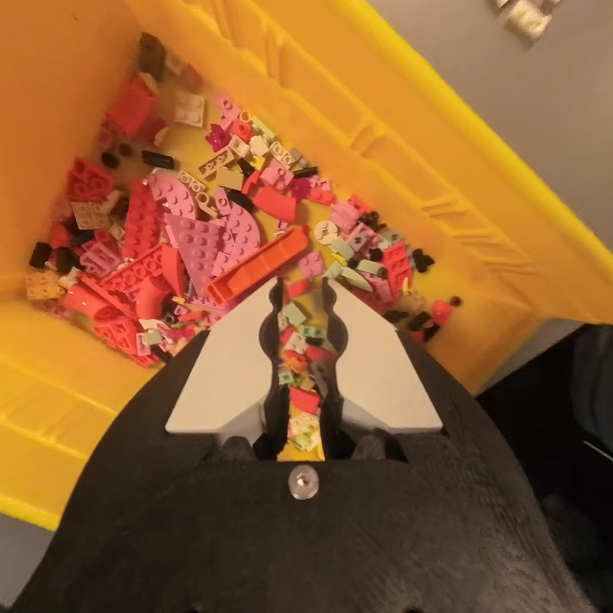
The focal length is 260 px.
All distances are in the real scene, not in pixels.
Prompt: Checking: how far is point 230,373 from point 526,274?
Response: 146 mm

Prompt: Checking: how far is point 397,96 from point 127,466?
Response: 126 mm

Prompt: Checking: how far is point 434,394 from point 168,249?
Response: 163 mm

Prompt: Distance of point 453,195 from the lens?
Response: Somewhere near 108 mm.

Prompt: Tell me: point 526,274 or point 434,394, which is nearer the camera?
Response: Point 434,394 is closer.

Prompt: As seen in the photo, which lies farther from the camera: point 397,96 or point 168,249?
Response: It's point 168,249.

